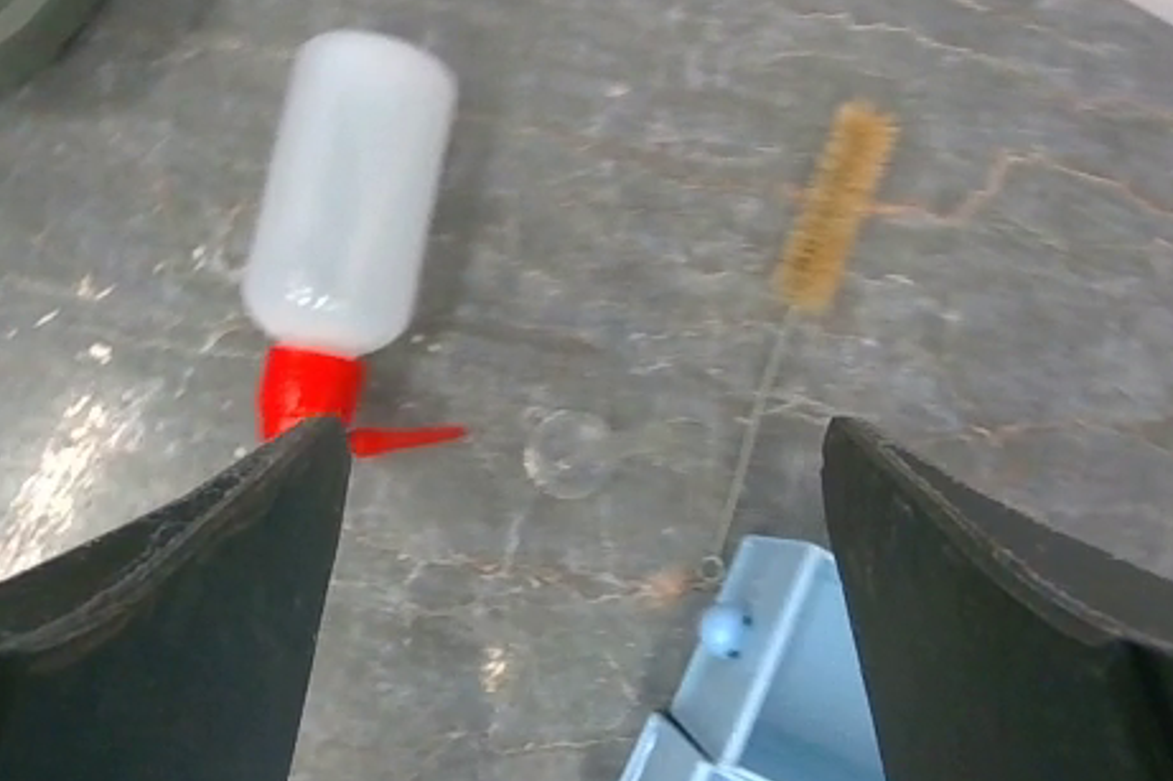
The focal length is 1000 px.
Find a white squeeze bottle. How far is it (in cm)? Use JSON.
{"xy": [342, 225], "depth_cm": 33.8}
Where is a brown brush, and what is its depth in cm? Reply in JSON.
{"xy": [863, 136], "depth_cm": 42.2}
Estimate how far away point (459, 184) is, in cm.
40.0
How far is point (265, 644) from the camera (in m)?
0.110
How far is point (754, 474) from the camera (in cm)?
39.6
